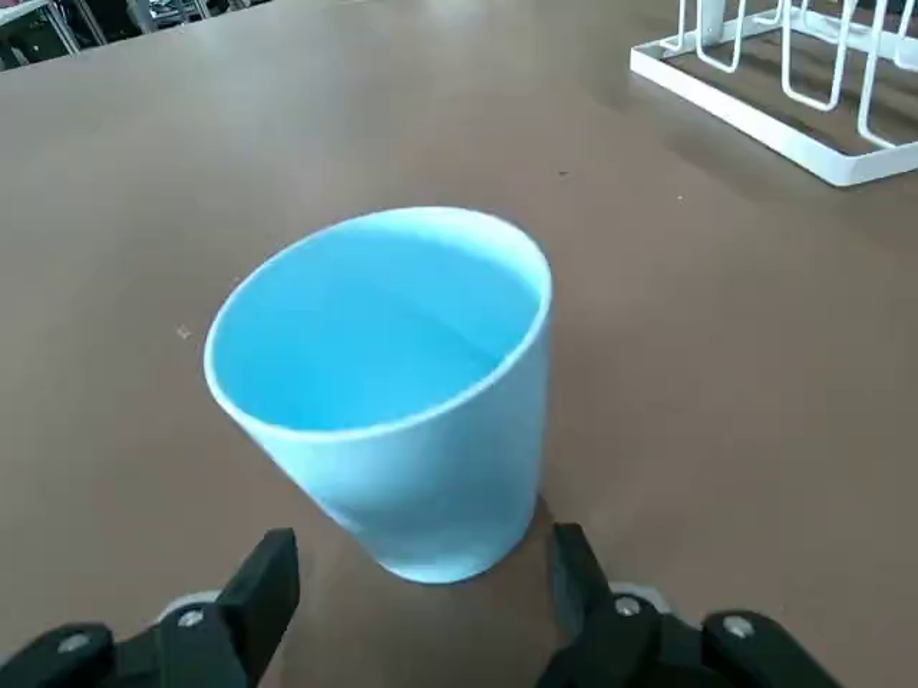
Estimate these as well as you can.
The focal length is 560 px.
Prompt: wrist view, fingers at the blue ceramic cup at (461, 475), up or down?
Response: Up.

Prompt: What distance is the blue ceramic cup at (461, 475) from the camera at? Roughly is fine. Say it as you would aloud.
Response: One hundred fourteen millimetres.

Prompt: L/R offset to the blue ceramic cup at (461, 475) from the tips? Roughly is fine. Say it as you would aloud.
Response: Right nine millimetres.

